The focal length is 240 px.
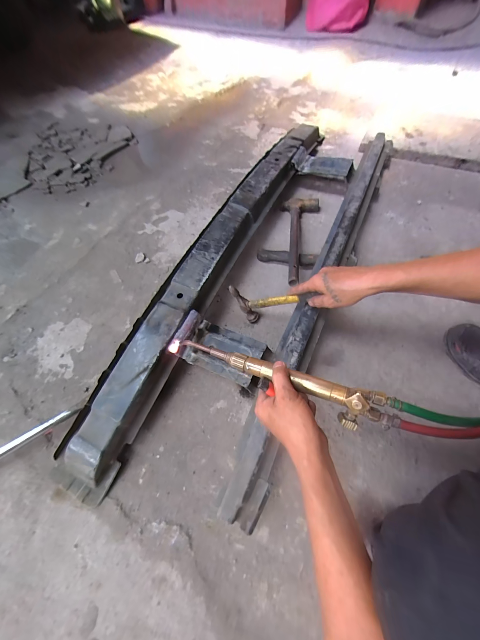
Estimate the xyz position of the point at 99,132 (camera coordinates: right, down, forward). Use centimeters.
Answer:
(-62.3, -83.1, 108.4)

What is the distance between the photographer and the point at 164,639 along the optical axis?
0.34 m

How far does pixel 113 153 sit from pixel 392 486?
1.37 meters

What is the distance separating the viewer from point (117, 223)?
0.79 metres

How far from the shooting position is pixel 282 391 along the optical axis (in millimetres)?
323

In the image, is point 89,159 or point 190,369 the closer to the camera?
point 190,369

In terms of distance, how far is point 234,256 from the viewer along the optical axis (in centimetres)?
61.4

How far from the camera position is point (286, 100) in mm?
1163

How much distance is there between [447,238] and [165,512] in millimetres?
974

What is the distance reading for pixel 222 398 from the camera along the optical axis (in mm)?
525

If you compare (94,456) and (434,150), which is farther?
(434,150)

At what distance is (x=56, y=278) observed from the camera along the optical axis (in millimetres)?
699

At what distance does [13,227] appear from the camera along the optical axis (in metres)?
0.82

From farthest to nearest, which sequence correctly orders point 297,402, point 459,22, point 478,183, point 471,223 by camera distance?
point 459,22 → point 478,183 → point 471,223 → point 297,402

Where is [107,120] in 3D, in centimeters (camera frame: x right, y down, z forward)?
(-61.4, -92.9, 113.8)

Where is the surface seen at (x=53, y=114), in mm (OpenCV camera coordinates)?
(-919, -1013, 1209)

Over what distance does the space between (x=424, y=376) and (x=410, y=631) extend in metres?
0.51

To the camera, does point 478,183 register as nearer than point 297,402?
No

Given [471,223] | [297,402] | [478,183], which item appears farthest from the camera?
[478,183]

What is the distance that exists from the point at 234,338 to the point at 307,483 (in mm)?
283

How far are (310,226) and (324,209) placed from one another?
0.361 feet

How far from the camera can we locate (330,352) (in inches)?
22.08

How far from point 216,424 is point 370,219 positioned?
74.6 cm
